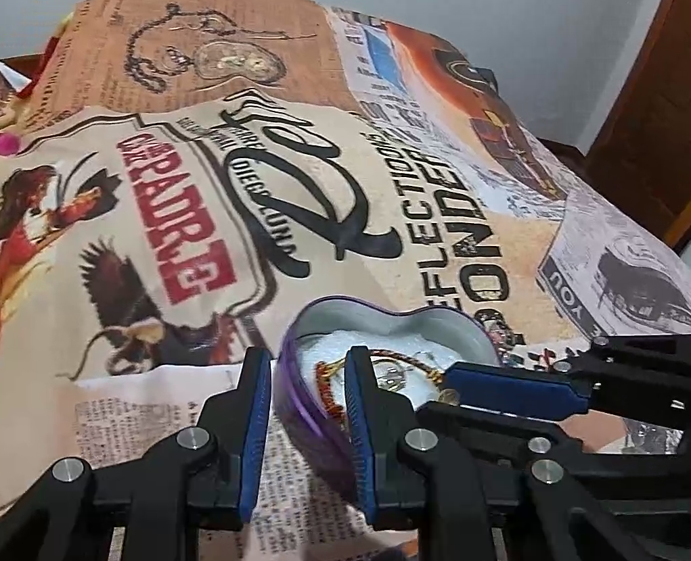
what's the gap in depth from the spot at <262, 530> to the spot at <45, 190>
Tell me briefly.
Around 10.1 cm, I think.
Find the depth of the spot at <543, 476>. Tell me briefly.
Roughly 7.0 cm.
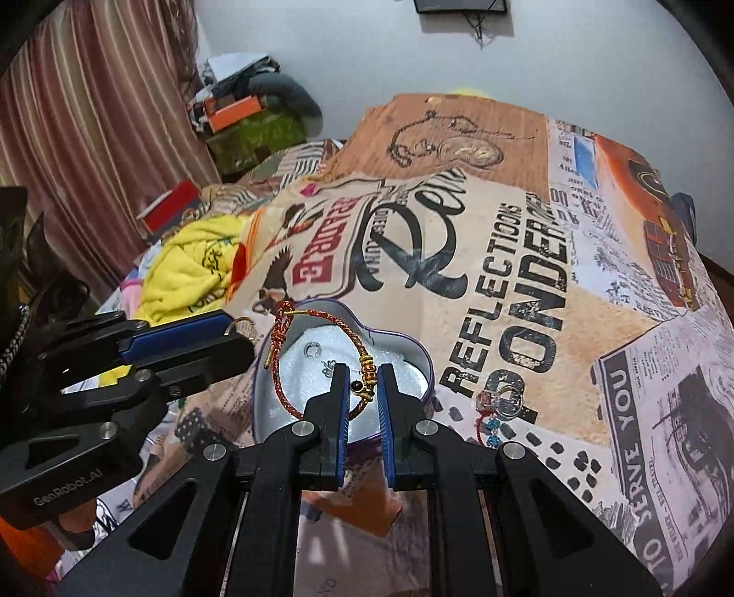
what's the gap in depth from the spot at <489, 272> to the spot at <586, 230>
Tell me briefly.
Around 5.4 cm, I think.
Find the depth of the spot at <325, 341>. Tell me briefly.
Roughly 17.5 cm.
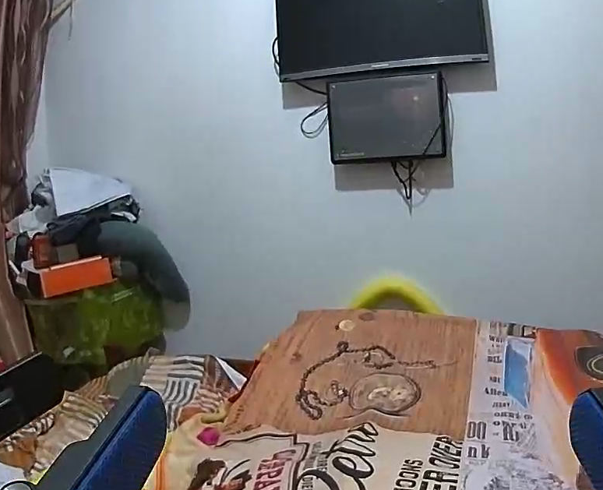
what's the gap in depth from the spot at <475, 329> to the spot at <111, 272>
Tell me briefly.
Around 76.3 cm, I think.
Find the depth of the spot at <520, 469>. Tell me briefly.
Roughly 54.5 cm.
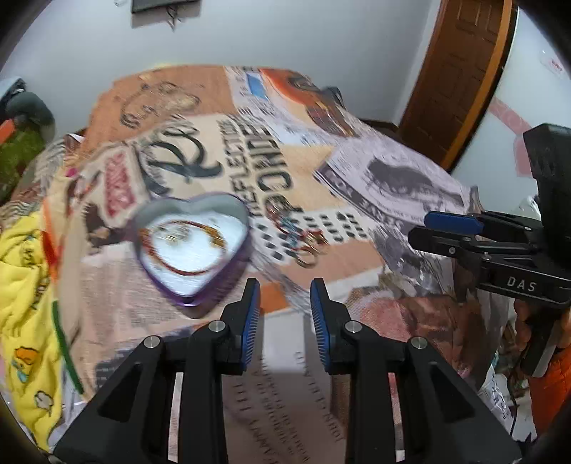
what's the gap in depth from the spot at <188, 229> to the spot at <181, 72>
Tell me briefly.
Around 36.1 cm, I think.
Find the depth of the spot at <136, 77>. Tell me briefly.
Roughly 44.5 cm.
